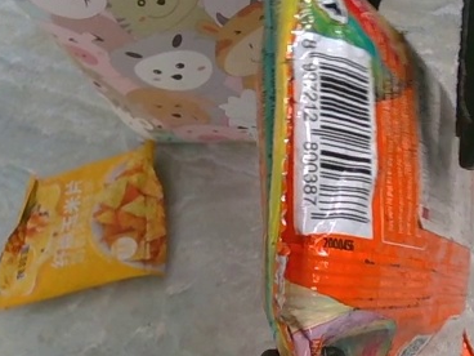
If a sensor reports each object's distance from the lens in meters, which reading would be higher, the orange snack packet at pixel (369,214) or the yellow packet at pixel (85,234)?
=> The yellow packet
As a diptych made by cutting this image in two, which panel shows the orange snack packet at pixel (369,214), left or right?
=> Right
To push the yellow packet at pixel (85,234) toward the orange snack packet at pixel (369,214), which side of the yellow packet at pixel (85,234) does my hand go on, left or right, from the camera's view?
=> Left
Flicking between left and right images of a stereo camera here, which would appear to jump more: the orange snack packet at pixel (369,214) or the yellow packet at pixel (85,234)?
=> The orange snack packet
